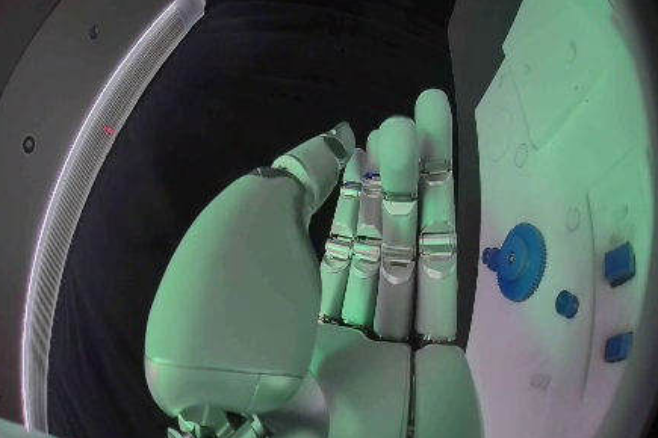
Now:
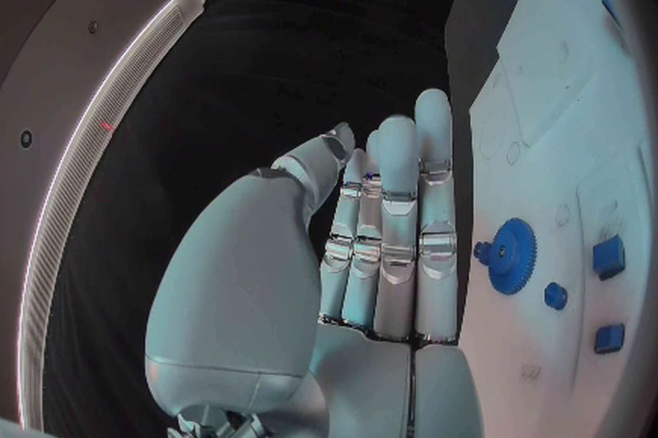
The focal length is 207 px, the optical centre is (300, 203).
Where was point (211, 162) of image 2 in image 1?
[212, 165]
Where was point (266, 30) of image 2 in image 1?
[268, 32]
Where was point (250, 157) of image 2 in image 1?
[251, 158]
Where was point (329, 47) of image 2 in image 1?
[330, 47]
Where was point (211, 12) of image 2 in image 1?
[212, 15]
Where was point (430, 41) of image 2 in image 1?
[432, 40]
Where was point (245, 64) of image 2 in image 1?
[247, 65]
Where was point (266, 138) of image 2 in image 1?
[269, 140]
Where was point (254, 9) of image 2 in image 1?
[255, 11]
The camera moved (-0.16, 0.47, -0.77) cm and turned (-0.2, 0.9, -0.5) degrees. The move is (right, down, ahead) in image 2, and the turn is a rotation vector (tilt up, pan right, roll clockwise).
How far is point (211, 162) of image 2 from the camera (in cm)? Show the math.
Same point in image 1: (212, 165)
Lens distortion: small
With the camera's turn undone = (212, 165) rotated by (0.2, -0.9, 0.5) degrees = (208, 163)
Shift in x = 208 − 211 = -3 px, too small to triangulate
Depth by eye ≈ 85.3 cm
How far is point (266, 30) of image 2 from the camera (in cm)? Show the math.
Same point in image 1: (268, 32)
Lens distortion: too large to triangulate
Depth by eye ≈ 111.0 cm
